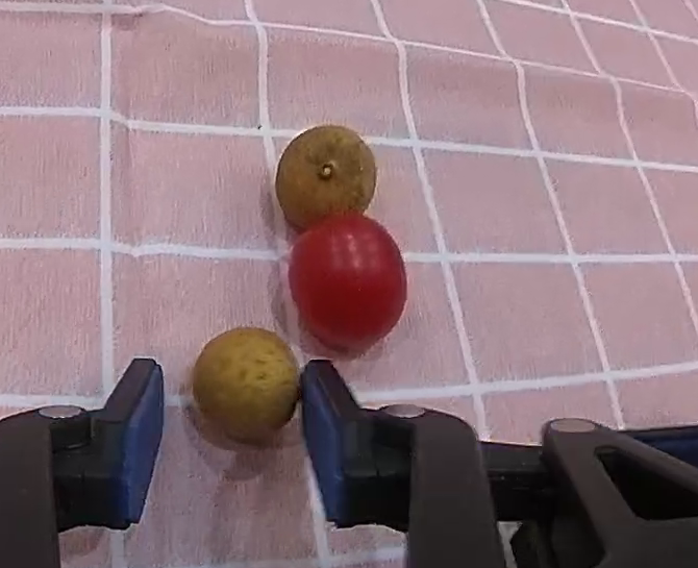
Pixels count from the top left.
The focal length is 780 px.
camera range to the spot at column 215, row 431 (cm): 17.0
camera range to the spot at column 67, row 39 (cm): 20.5
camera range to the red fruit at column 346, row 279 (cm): 17.9
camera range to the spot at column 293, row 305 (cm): 19.4
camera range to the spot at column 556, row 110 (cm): 26.7
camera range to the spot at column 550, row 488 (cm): 9.2
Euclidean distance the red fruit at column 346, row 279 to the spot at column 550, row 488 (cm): 9.4
